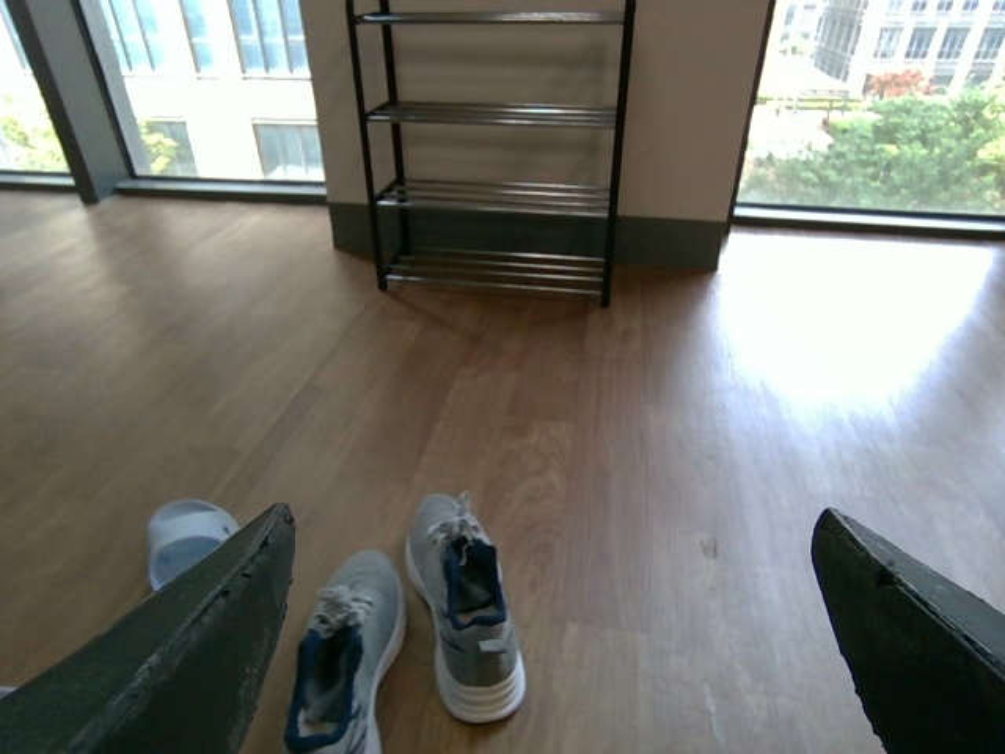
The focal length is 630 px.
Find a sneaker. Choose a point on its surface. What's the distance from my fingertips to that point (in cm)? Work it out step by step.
Where the fingertips would meet: at (551, 525), depth ≈ 10.0 cm
Sneaker: at (456, 574), depth ≈ 55.7 cm
Forward = object depth - fingertip depth = 55.7 - 10.0 = 45.7 cm
Right of the fingertips ≈ -4.9 cm
Down from the fingertips ≈ 14.7 cm
Straight-line distance = √(forward² + right² + down²) = √(45.7² + (-4.9)² + 14.7²) = 48.3 cm
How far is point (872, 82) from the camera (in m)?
1.57
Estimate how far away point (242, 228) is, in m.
1.72
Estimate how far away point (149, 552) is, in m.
0.75
